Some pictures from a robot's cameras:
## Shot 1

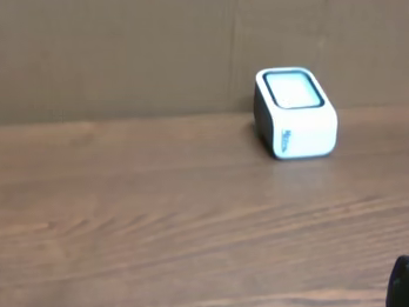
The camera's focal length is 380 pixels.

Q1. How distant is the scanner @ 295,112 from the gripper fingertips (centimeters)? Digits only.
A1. 44.0

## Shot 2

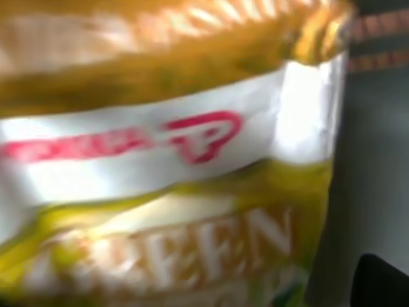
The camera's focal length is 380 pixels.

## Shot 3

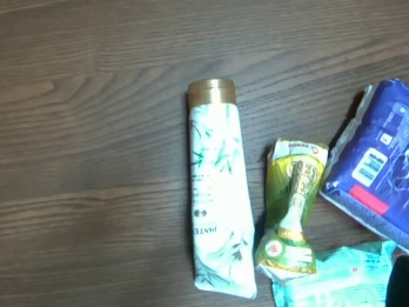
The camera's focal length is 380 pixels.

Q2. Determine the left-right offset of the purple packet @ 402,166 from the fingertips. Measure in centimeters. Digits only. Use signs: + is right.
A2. +20.7

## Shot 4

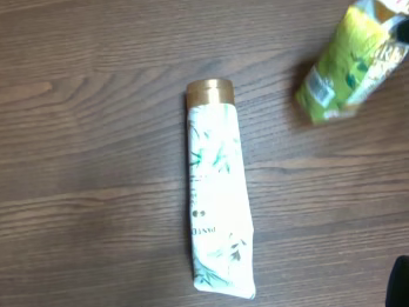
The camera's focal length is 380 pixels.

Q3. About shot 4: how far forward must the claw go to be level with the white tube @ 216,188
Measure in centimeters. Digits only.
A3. 23.1

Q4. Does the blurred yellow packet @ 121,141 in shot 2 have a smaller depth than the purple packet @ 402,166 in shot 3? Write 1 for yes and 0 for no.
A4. 1

